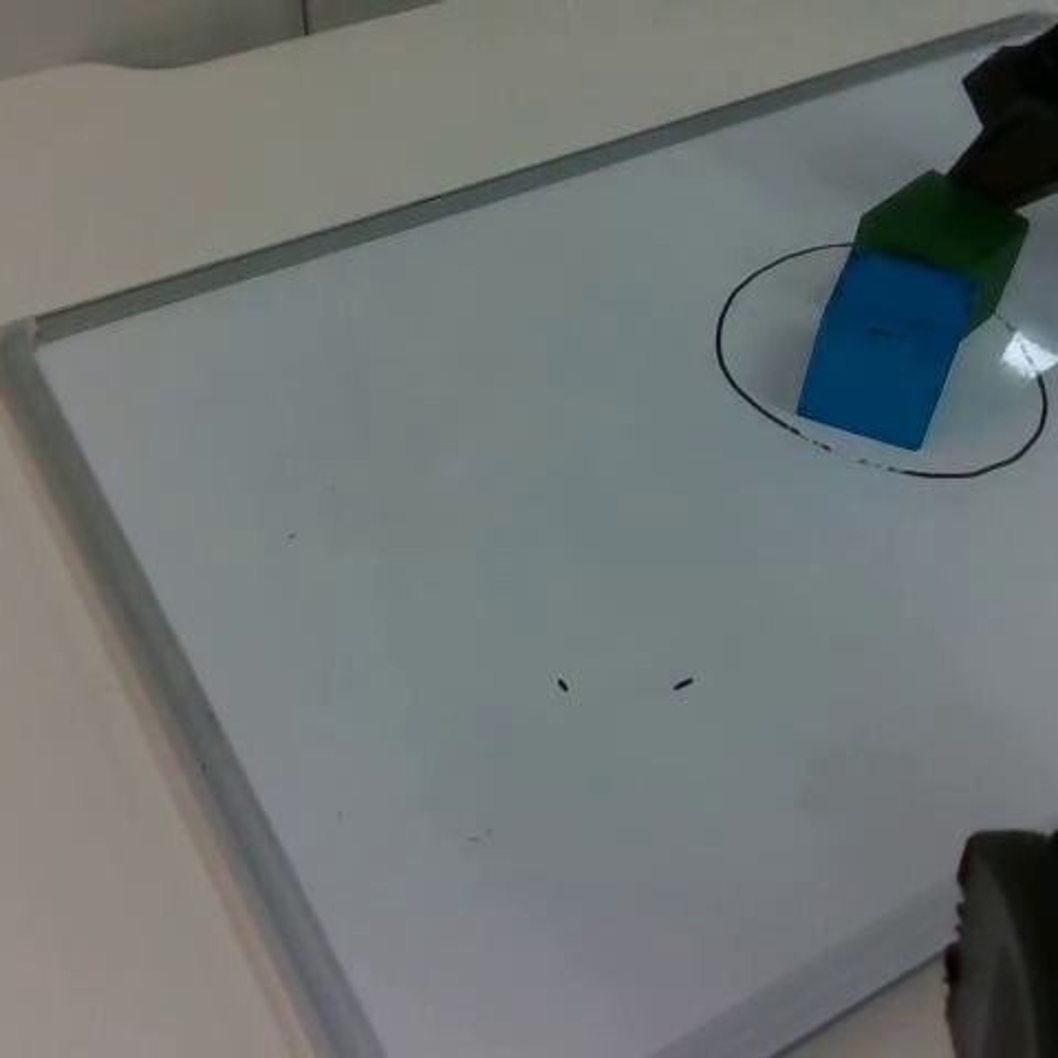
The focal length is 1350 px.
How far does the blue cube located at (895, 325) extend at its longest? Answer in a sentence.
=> Lengthwise, the blue cube located at (895, 325) comes in at around 2.7 in.
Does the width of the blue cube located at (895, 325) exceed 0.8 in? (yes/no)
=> yes
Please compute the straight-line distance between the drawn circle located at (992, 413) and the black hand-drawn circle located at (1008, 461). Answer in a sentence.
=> The straight-line distance between the drawn circle located at (992, 413) and the black hand-drawn circle located at (1008, 461) is 1.1 in.
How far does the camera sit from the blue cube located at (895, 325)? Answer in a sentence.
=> Relative to the camera, the blue cube located at (895, 325) sits at a depth of 19.6 in.
